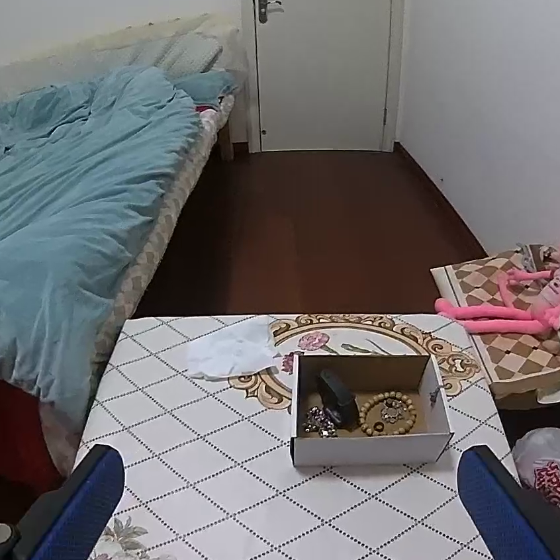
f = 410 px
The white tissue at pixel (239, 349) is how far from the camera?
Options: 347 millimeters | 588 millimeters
588 millimeters

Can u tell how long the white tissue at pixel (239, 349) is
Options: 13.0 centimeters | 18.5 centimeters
13.0 centimeters

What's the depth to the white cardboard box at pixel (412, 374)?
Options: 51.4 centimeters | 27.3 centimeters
51.4 centimeters

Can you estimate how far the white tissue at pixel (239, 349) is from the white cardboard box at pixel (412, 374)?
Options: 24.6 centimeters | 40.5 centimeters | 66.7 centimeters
24.6 centimeters

